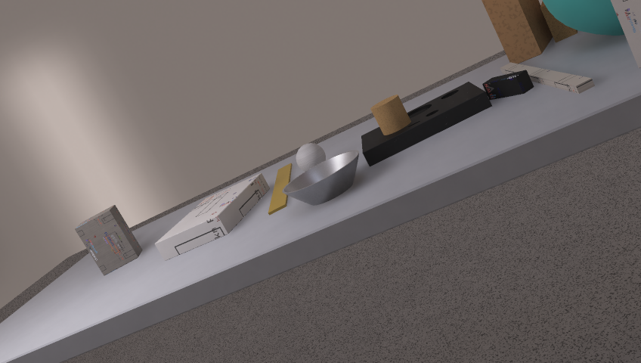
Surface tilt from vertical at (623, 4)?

0 degrees

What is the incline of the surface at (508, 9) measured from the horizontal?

90 degrees

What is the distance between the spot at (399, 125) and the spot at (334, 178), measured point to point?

141 millimeters

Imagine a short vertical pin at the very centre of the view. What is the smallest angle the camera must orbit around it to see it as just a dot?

79 degrees

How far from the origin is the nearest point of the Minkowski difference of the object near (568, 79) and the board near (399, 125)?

54 millimeters

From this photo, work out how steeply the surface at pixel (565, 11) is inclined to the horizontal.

74 degrees

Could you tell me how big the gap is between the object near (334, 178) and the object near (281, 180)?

41 millimeters

